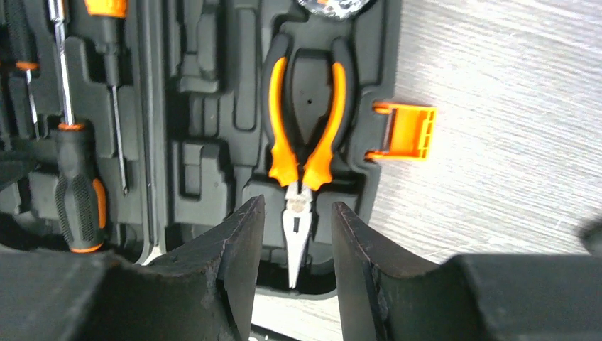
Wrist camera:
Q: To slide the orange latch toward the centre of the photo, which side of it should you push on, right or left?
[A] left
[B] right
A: B
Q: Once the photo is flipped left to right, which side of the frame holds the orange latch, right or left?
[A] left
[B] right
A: A
